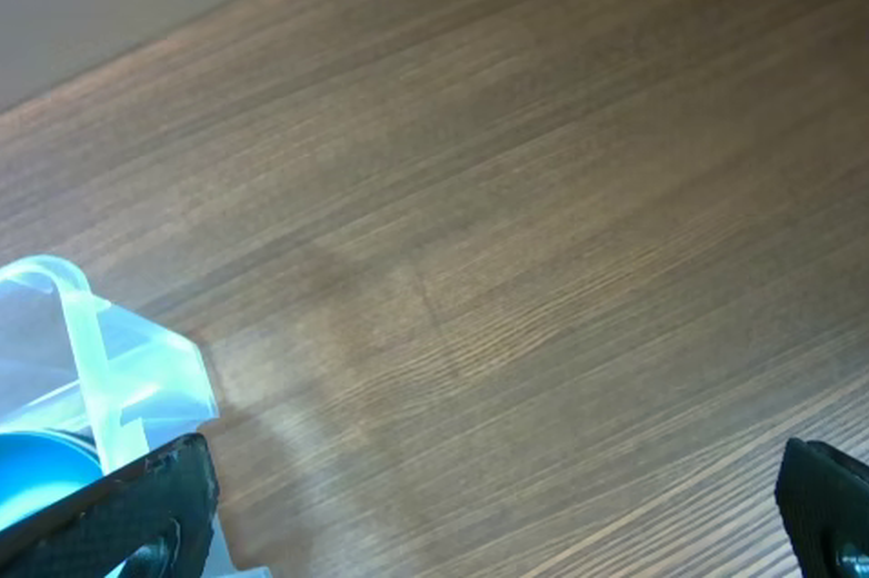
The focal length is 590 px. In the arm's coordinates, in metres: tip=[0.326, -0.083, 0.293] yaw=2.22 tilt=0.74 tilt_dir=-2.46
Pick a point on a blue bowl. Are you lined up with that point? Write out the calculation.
Blue bowl: pixel (4, 471)
Going straight down, the gripper lands at: (527, 444)
Offset right in the picture: about -0.316 m
Offset up in the picture: about -0.019 m
Picture right, in the arm's axes = (cos(yaw), sin(yaw)) = (cos(2.22), sin(2.22)) = (-0.605, 0.797)
Picture up, in the arm's axes = (-sin(yaw), cos(yaw)) = (-0.797, -0.605)
Move = offset right * picture right + offset up * picture up = -0.316 * (-0.605, 0.797) + (-0.019) * (-0.797, -0.605) = (0.206, -0.240) m
Goal = tip + move = (0.326, -0.083) + (0.206, -0.240) = (0.532, -0.323) m
Distance to move = sqrt(0.206^2 + (-0.240)^2) = 0.316 m
Lined up (within 0.02 m)? 0.316 >= 0.02, so no
